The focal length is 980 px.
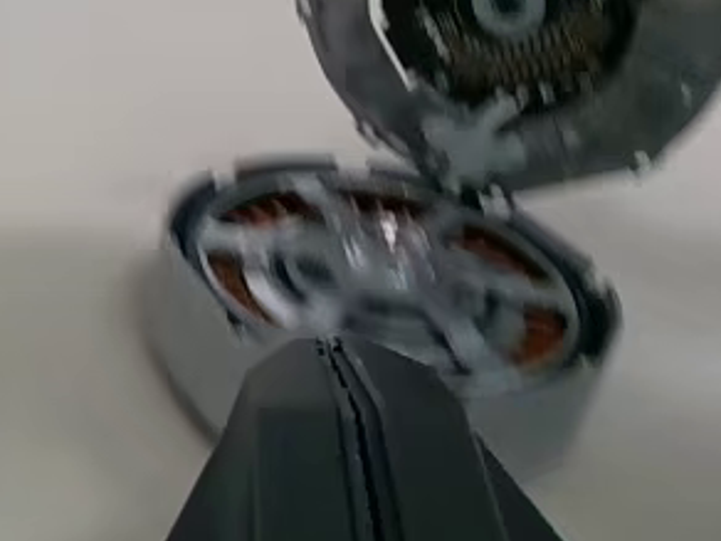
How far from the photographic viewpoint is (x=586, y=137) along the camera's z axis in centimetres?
18.1

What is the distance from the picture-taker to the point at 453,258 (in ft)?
0.637

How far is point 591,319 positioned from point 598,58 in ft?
0.160

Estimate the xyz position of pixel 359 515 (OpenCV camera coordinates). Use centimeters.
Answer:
(0.0, 1.7, 6.5)

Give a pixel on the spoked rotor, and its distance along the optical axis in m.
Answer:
(379, 258), 0.188 m

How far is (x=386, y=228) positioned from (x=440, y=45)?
1.48 inches

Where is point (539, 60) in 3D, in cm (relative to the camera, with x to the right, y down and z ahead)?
(3.1, -3.7, 17.4)

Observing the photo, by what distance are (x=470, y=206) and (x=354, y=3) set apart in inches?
1.95

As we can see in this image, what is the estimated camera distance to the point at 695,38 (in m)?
0.164

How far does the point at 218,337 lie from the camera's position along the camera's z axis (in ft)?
0.538

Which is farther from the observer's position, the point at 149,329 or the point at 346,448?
the point at 149,329

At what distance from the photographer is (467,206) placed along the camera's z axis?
0.203m

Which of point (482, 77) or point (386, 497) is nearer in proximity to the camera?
point (386, 497)

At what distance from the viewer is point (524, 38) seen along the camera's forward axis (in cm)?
17.2

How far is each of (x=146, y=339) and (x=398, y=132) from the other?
0.216ft

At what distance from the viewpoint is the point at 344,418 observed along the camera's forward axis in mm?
74

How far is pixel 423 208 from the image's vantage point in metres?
0.203
